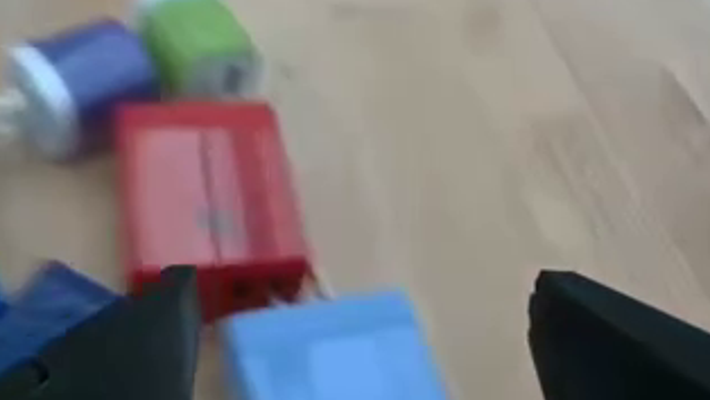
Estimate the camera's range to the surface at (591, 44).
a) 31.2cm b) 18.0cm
a)
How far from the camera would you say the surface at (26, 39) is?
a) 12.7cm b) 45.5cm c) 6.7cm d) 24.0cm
d)
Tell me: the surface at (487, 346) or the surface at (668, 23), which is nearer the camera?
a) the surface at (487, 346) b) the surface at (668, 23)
a)
